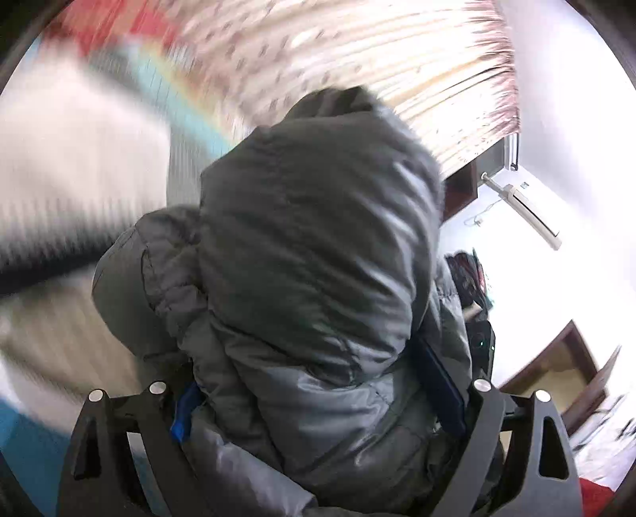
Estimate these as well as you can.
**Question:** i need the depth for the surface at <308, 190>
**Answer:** Depth: 6.9 centimetres.

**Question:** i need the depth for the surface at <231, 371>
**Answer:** Depth: 7.5 centimetres.

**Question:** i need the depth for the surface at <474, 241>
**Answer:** Depth: 211.6 centimetres.

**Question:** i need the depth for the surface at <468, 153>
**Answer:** Depth: 158.0 centimetres.

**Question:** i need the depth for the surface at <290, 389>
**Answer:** Depth: 6.5 centimetres.

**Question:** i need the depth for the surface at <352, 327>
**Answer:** Depth: 7.2 centimetres.

